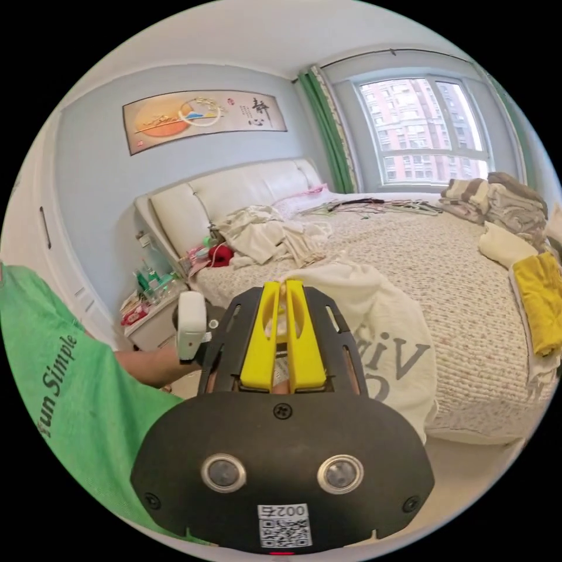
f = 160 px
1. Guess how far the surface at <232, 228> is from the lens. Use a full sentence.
Relative to the camera, the surface at <232, 228> sits at a depth of 87.7 centimetres.
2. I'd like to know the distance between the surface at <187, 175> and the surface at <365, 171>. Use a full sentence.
The Euclidean distance from the surface at <187, 175> to the surface at <365, 171> measures 258.7 centimetres.
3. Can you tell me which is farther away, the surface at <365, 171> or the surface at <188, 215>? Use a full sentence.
Comparing the surface at <365, 171> with the surface at <188, 215>, the object at greater depth is the surface at <365, 171>.
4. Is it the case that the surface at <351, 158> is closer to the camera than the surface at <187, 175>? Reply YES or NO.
NO.
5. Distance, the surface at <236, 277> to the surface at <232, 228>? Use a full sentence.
A string stretched from the surface at <236, 277> to the surface at <232, 228> would measure 33.1 centimetres.
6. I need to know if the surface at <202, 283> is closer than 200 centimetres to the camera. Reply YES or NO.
YES.
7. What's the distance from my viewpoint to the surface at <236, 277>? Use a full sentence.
The distance between the lens and the surface at <236, 277> is 73.5 centimetres.
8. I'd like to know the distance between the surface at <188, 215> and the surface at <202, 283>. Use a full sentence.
The surface at <188, 215> and the surface at <202, 283> are 61.8 centimetres apart.
